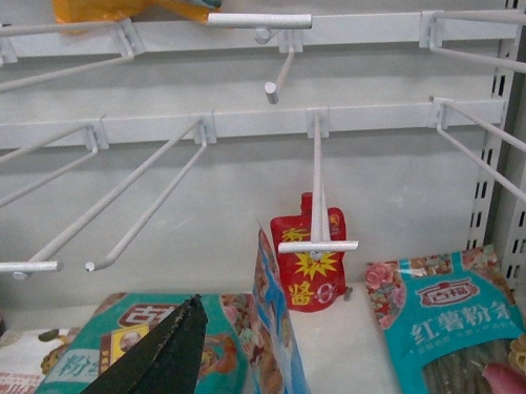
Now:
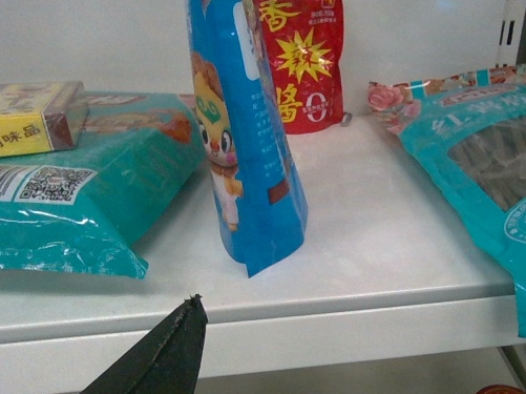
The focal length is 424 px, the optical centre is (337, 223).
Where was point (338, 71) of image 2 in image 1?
[342, 265]
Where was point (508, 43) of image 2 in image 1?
[477, 226]
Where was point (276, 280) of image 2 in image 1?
out of view
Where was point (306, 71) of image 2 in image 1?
[317, 271]
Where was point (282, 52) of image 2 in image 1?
[299, 260]
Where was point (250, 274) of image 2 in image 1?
out of view
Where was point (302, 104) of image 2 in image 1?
[314, 293]
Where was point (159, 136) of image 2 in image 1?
[218, 378]
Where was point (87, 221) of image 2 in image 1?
out of view
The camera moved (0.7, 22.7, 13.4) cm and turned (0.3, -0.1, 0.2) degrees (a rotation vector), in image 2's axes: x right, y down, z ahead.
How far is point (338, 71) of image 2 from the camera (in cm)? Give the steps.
Same point in image 1: (342, 265)
Lens distortion: small
Without the rotation = (342, 265) rotated by (-0.3, 0.1, -0.2) degrees = (343, 267)
Shift in y = 267 - 71 = 196 px
Pixels from centre = 267 - 223 = 44 px
Depth = (focal length * move down - pixels from centre * move ahead) / shift = (424 * 22.7 - 44 * 13.4) / 196 = (9624.8 - 589.6) / 196 = 9035.2 / 196 = 46.1 cm
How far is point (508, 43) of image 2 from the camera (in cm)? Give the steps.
Same point in image 1: (477, 226)
Lens distortion: small
Without the rotation = (477, 226) rotated by (-0.3, 0.1, -0.2) degrees = (478, 228)
Shift in y = 228 - 43 = 185 px
Pixels from centre = 228 - 223 = 5 px
Depth = (focal length * move down - pixels from centre * move ahead) / shift = (424 * 22.7 - 5 * 13.4) / 185 = (9624.8 - 67) / 185 = 9557.8 / 185 = 51.7 cm
